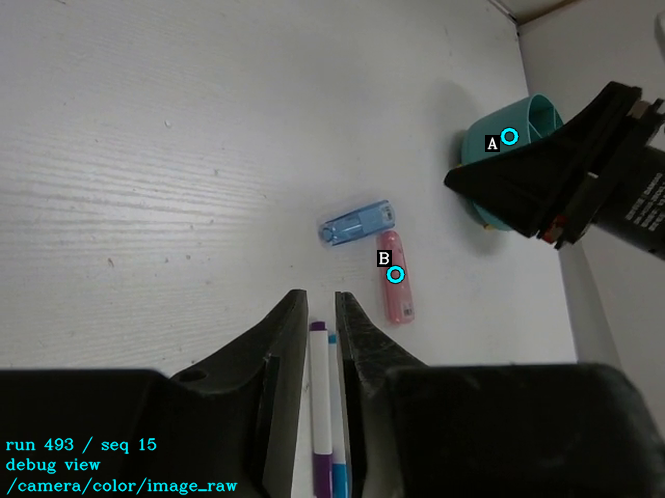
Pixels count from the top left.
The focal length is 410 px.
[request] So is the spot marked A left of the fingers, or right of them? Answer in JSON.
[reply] {"value": "right"}
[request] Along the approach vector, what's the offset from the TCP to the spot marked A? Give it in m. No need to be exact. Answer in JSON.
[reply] {"value_m": 0.29}
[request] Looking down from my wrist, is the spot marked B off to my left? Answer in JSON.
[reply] {"value": false}
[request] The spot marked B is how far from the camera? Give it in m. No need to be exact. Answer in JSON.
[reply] {"value_m": 0.37}
